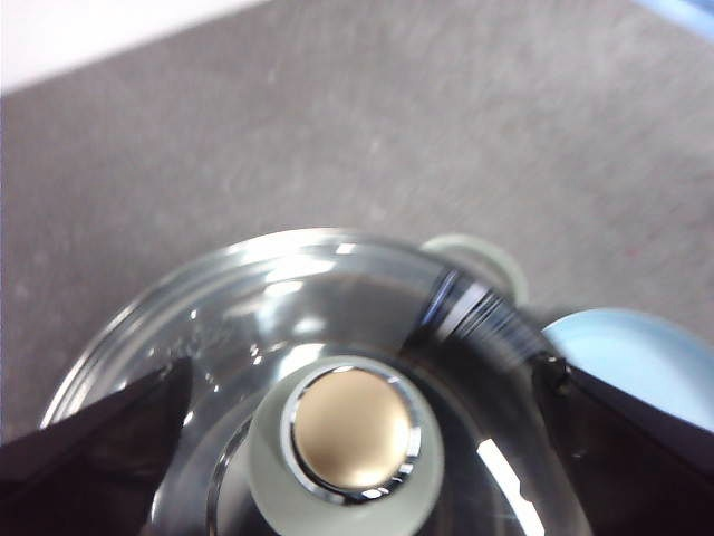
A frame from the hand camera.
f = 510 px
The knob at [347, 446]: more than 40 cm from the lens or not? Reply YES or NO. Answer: NO
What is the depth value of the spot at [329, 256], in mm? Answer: Roughly 275 mm from the viewpoint.
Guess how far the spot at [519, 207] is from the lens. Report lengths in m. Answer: I'd estimate 0.50 m.
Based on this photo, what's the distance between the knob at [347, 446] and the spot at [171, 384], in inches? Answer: About 3 in, straight-line.
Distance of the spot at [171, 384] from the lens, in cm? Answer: Around 11 cm.
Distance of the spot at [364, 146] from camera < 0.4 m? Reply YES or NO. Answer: NO
